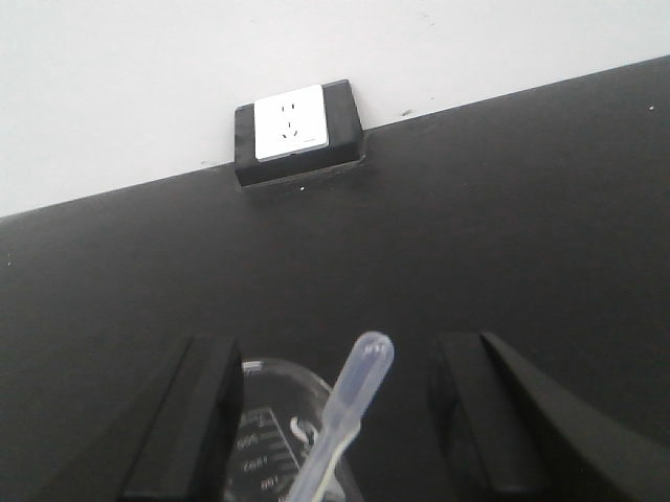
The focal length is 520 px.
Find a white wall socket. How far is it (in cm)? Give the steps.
Pixel: (289, 119)
Endpoints: (255, 131), (324, 114)
Apparent span = sqrt((324 - 255)^2 + (131 - 114)^2) = 71 px
Physical span: about 8.4 cm
Depth = focal length * physical span / apparent span = 520 * 8.4 / 71 = 61.5 cm
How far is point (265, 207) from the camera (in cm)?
53.7
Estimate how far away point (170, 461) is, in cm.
7.7
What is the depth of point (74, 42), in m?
0.607
